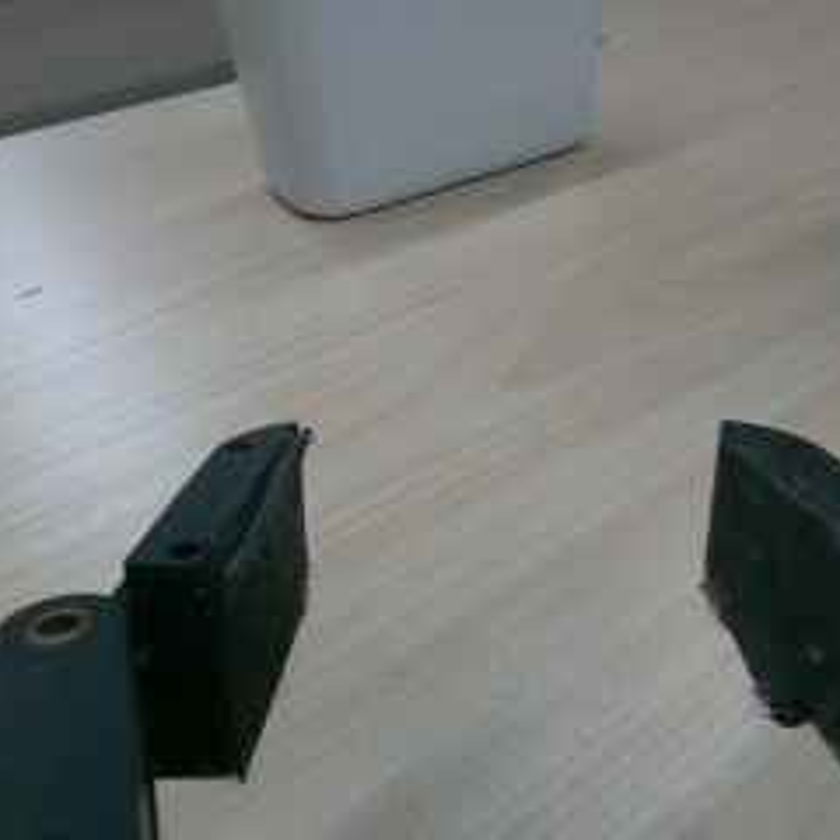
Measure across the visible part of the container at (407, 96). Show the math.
Real size ≈ 14.2 cm
Opposite edges: (246, 108), (589, 108)
Apparent size = 589 - 246 = 343 px
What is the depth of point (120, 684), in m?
0.059
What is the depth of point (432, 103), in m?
0.284
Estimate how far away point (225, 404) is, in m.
0.209
